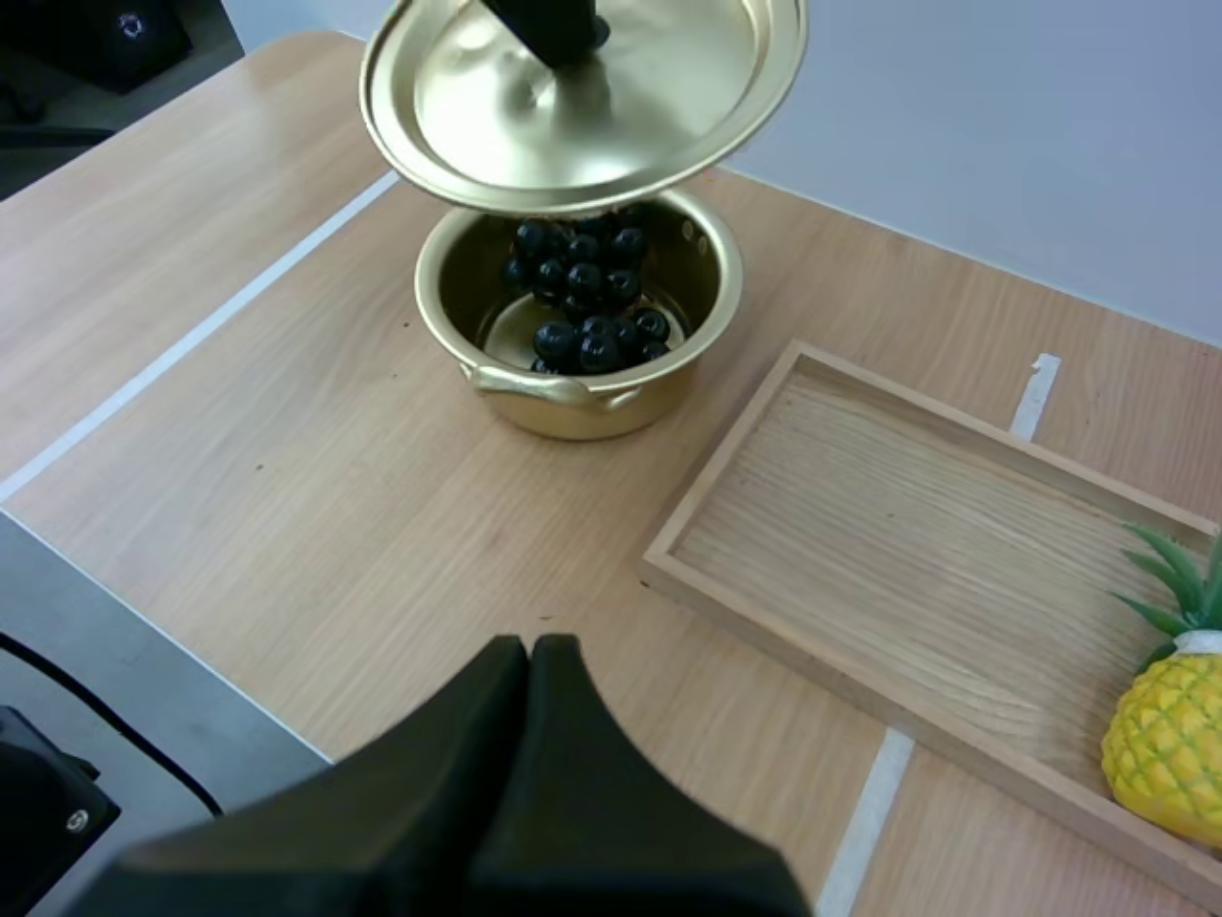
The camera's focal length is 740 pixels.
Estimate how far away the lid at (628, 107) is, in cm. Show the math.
Physical size ≈ 15.5 cm
Opposite edges: (363, 107), (776, 107)
Size in pixels = 776 - 363 = 413 px
Depth = focal length · physical size / size in pixels = 740 · 15.5 / 413 = 27.8 cm
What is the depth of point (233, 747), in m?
1.039
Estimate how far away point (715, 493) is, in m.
0.372
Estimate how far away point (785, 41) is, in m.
0.260
